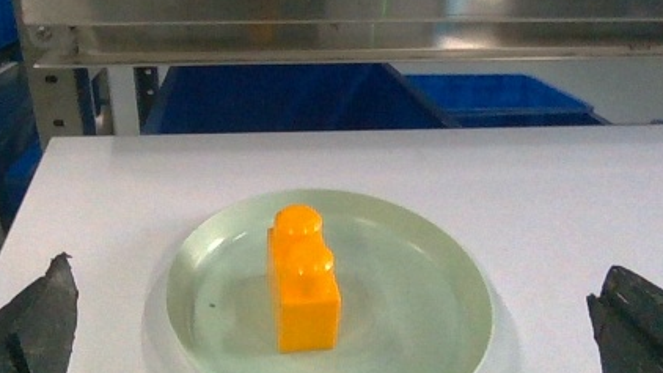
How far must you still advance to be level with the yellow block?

168 mm

